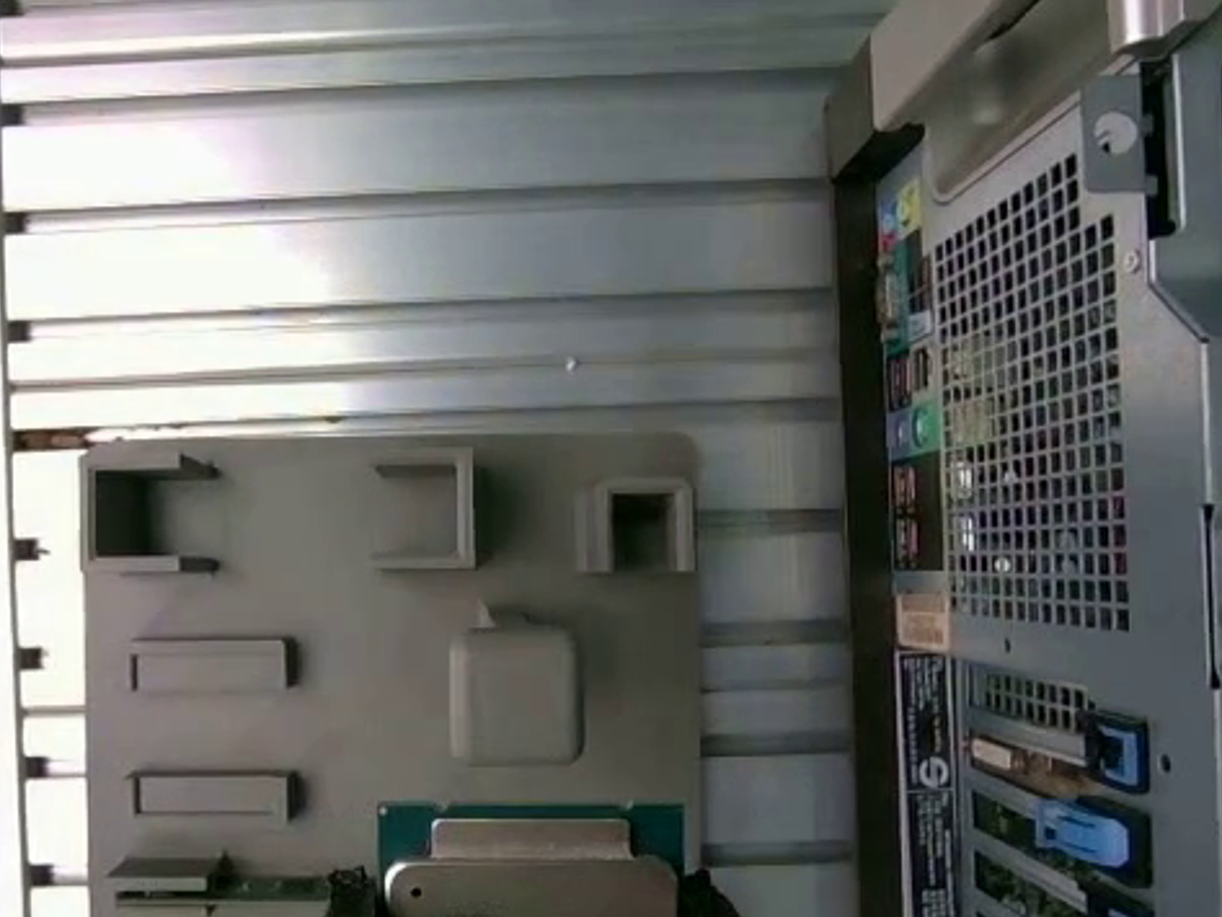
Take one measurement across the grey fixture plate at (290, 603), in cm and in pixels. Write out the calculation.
Actual span ≈ 21.7 cm
Edges: (89, 717), (699, 706)
Span in pixels = √((699 − 89)² + (717 − 706)²) = 610 px
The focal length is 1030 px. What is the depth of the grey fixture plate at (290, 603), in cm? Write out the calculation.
Distance = focal length × actual span ÷ span in pixels = 1030 × 21.7 ÷ 610 = 36.6 cm
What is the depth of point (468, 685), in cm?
22.3
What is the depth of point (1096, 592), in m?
0.23
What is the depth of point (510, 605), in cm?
36.2
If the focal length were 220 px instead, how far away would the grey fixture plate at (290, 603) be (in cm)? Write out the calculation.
Distance = focal length × actual span ÷ span in pixels = 220 × 21.7 ÷ 610 = 7.8 cm
